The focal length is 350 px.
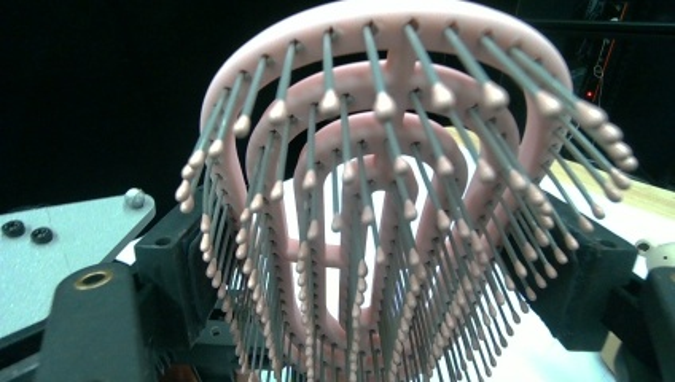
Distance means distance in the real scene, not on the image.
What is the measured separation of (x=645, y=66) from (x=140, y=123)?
184.6 centimetres

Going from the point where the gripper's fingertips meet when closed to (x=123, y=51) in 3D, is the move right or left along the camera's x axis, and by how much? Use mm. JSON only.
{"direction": "left", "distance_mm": 542}

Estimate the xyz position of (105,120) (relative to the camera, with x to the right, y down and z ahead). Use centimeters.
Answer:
(-60.6, -18.5, 90.2)

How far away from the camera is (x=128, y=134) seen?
3.094 feet

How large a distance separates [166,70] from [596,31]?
1.156 m

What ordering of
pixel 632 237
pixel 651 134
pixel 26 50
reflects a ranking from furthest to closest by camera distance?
pixel 651 134 → pixel 26 50 → pixel 632 237

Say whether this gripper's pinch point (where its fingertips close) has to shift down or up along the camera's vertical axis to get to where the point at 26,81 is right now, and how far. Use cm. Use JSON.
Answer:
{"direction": "up", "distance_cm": 25.6}

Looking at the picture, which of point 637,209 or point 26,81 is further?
point 26,81

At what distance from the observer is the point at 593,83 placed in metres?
1.621

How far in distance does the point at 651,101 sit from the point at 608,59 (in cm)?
33.8

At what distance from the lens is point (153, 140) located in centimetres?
98.2

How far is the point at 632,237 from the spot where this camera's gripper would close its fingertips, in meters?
0.334

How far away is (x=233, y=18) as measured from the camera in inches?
37.39

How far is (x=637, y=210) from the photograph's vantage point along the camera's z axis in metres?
0.349

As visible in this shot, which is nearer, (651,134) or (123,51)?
(123,51)

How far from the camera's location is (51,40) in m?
0.780

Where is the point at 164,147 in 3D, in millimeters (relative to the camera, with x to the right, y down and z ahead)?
(-501, -126, 1003)

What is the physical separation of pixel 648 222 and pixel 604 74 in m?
1.668

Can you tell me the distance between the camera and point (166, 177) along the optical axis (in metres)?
1.043

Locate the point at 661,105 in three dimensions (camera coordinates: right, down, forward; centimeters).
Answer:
(121.7, -31.8, 129.1)

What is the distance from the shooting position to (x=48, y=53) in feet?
2.583

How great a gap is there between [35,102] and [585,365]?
110.2 centimetres

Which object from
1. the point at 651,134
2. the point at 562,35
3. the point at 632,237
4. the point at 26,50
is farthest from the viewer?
the point at 651,134

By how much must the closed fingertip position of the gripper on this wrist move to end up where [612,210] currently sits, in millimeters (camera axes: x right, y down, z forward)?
(273, 14, 240)

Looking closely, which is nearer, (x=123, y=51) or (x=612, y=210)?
(x=612, y=210)

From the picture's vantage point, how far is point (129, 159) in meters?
0.974

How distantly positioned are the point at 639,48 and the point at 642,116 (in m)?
0.289
